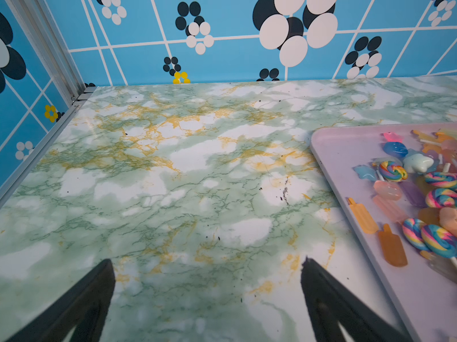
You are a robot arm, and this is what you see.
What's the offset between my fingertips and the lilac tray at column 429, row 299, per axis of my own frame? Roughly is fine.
Right by 17 cm / down by 7 cm / forward by 2 cm
